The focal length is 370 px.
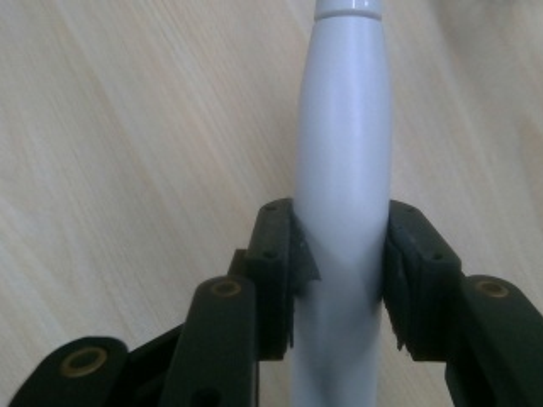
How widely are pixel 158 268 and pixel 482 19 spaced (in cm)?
16.7

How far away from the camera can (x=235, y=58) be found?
0.484ft

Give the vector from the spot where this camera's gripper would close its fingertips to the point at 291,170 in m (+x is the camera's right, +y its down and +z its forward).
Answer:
(-0.010, -0.020, 0.037)

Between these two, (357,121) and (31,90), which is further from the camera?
(31,90)

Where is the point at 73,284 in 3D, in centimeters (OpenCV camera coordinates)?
(-7.8, 3.2, 15.2)

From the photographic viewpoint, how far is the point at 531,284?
0.147m

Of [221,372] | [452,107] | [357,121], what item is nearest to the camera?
[221,372]

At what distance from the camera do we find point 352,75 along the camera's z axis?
0.266 ft

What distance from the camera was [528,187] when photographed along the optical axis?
14.6 centimetres

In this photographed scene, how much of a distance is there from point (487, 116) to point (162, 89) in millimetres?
133

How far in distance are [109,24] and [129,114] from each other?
0.036 m

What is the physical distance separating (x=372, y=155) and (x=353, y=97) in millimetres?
14

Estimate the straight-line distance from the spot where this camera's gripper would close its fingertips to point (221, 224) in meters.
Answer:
0.054

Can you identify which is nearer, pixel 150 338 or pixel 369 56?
pixel 369 56

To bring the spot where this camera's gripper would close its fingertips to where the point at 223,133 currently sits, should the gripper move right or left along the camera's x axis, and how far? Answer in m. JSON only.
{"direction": "left", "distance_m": 0.037}

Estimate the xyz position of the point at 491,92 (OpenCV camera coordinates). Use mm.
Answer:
(91, -46, 145)

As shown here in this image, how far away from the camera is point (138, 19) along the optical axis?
148mm

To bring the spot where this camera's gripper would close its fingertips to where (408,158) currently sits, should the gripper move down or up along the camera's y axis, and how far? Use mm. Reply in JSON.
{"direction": "up", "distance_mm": 25}

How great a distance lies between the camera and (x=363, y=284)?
0.277 ft

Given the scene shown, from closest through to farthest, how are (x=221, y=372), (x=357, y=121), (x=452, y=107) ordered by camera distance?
(x=221, y=372)
(x=357, y=121)
(x=452, y=107)

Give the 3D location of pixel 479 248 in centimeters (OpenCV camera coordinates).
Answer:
(8.7, 1.9, 14.7)

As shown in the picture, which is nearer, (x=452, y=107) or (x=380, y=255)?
(x=380, y=255)

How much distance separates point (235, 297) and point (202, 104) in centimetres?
10.1

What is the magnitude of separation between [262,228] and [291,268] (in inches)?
0.46

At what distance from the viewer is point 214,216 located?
150 millimetres

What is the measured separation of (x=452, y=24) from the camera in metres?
0.145

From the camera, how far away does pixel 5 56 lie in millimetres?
150
